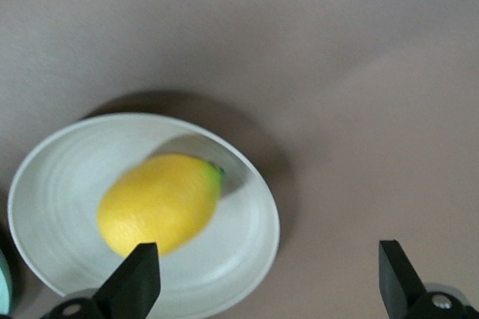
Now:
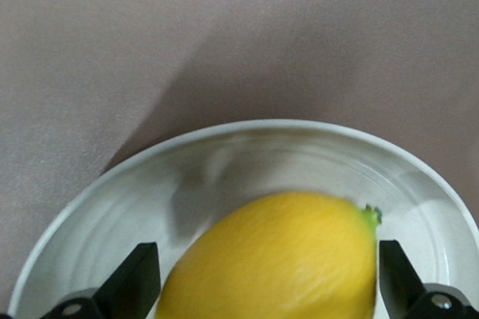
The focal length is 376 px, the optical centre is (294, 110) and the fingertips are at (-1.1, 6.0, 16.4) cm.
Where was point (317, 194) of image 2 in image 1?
[193, 157]
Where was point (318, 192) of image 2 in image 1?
[196, 155]
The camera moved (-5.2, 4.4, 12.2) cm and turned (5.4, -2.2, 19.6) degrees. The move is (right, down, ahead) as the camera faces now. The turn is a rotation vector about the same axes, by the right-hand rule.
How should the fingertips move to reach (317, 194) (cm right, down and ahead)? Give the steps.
Match in image 1: (193, 157)
Lens distortion: small
With the camera's turn undone = (193, 157) rotated by (-5.4, 2.2, -19.6) degrees = (234, 222)
Parallax in x = 234 - 317 = -83 px
Pixels from centre = 234 - 294 = -60 px
Depth = (focal length × move right - pixels from centre × move ahead) / parallax = (376 × (-5.2) - (-60) × 12.2) / (-83) = (-1955.2 - (-732)) / (-83) = -1223.2 / (-83) = 14.7 cm
Right of the camera = (x - centre x) × depth / focal length = (317 - 294) × 14.7 / 376 = 0.9 cm
Down from the camera = (y - centre y) × depth / focal length = (194 - 110) × 14.7 / 376 = 3.3 cm
Offset = (right, down, depth) - fingertips = (0.9, 3.3, 14.7) - (-1.1, 6.0, 16.4) = (2.0, -2.7, -1.7) cm
Between the fingers? no
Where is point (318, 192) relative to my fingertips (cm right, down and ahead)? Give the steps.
Match in image 1: (196, 155)
Lens distortion: small
With the camera's turn undone = (196, 155) rotated by (-5.4, 2.2, -19.6) degrees = (236, 219)
Parallax in x = 236 - 318 = -82 px
Pixels from centre = 236 - 294 = -58 px
Depth = (focal length × move right - pixels from centre × move ahead) / parallax = (376 × (-5.2) - (-58) × 12.2) / (-82) = (-1955.2 - (-707.6)) / (-82) = -1247.6 / (-82) = 15.2 cm
Right of the camera = (x - centre x) × depth / focal length = (318 - 294) × 15.2 / 376 = 1.0 cm
Down from the camera = (y - centre y) × depth / focal length = (192 - 110) × 15.2 / 376 = 3.3 cm
Offset = (right, down, depth) - fingertips = (1.0, 3.3, 15.2) - (-1.1, 6.0, 16.4) = (2.1, -2.7, -1.2) cm
Between the fingers? no
